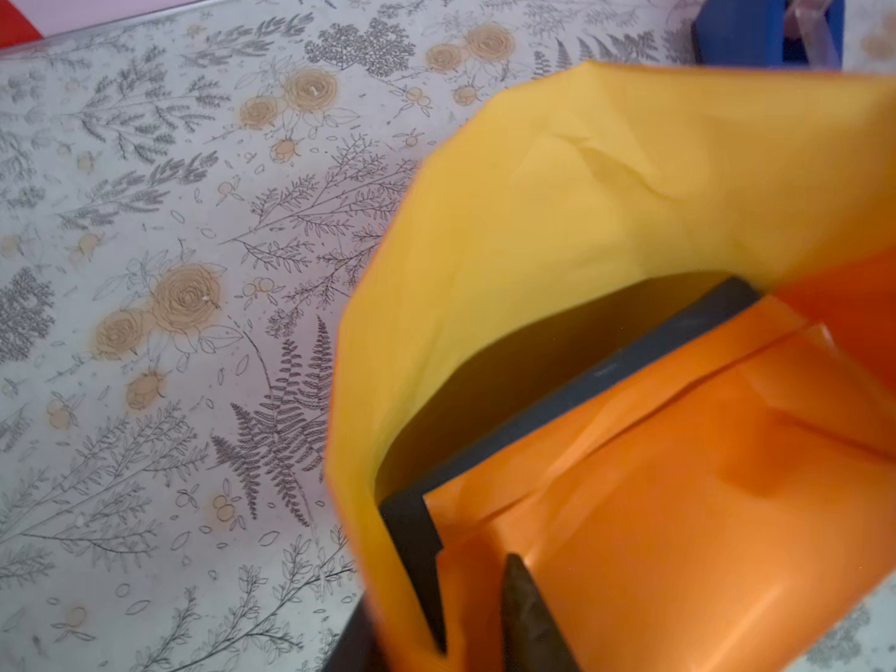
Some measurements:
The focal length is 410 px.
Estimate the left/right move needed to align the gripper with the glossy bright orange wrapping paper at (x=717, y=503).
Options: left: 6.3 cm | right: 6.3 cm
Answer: right: 6.3 cm
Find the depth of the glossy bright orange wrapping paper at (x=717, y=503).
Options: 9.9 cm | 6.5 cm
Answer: 9.9 cm
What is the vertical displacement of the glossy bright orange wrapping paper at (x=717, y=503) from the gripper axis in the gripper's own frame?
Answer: up: 1.0 cm
